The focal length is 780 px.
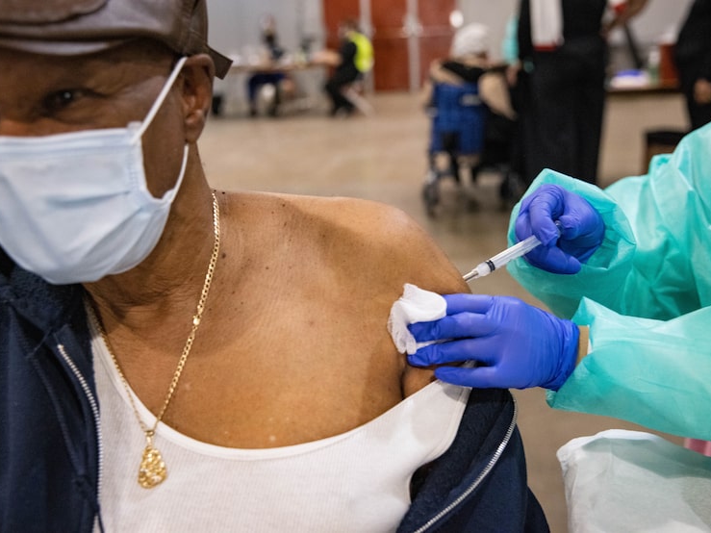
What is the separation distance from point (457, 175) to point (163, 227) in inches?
165

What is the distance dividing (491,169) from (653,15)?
706 centimetres

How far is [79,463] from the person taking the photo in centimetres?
92

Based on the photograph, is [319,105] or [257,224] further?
[319,105]

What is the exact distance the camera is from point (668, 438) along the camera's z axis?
2081mm

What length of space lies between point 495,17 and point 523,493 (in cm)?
1117

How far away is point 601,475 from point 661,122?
6504 mm

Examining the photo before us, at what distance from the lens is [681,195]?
1264 mm

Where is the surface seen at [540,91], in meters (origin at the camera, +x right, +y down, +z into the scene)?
(0.84, -0.79, 3.55)

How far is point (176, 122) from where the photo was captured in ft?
2.84

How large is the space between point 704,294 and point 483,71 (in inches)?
137

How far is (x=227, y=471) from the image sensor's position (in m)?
0.94

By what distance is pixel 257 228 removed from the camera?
3.50 ft

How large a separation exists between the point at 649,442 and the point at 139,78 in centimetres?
90

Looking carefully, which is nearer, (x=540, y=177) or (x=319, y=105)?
(x=540, y=177)

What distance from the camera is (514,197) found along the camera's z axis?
4.67 m

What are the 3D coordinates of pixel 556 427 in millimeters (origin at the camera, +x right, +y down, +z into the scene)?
(565, 453, 2194)

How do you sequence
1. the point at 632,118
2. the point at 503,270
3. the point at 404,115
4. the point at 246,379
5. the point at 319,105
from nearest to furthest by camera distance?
the point at 246,379
the point at 503,270
the point at 632,118
the point at 404,115
the point at 319,105

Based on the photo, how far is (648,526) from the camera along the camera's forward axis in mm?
1054

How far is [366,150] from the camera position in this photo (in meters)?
6.67

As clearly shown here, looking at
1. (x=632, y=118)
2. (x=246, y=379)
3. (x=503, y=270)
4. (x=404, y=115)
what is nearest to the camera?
(x=246, y=379)

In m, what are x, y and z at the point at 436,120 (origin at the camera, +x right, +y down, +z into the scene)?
(0.47, -0.86, 4.59)

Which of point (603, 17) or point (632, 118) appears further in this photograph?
point (632, 118)
